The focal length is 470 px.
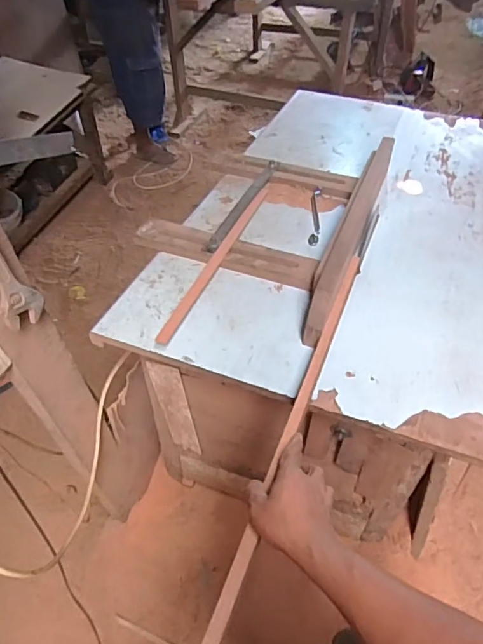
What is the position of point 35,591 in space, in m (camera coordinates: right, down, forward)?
(-0.570, 0.748, 1.295)

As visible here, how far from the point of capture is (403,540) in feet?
3.73

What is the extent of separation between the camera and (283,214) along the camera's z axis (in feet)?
3.44

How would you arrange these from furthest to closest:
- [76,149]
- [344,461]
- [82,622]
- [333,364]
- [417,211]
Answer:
[76,149]
[82,622]
[417,211]
[344,461]
[333,364]

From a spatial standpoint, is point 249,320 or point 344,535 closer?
point 249,320

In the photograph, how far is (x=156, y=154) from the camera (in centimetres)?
253.1

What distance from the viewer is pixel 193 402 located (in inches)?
40.47

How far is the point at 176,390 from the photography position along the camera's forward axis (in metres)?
1.01

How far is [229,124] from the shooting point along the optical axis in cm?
275.1

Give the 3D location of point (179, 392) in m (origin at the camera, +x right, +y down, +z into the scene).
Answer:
(-0.133, 0.151, 1.003)

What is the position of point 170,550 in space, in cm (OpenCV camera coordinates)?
(-20.1, 64.1, 131.1)

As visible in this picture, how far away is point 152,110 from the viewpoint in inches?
87.87

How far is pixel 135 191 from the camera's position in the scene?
2.37 meters

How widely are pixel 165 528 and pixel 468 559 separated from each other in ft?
2.77

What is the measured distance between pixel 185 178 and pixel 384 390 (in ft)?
6.58

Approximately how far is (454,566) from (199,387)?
0.91 metres

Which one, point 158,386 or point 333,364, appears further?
point 158,386

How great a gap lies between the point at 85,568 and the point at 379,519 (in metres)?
0.82

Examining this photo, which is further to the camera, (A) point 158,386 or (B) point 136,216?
(B) point 136,216

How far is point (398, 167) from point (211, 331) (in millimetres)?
721

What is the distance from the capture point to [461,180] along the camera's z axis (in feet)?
3.85

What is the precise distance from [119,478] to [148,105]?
1.75 metres

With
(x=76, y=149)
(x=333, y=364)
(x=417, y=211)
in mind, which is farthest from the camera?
(x=76, y=149)
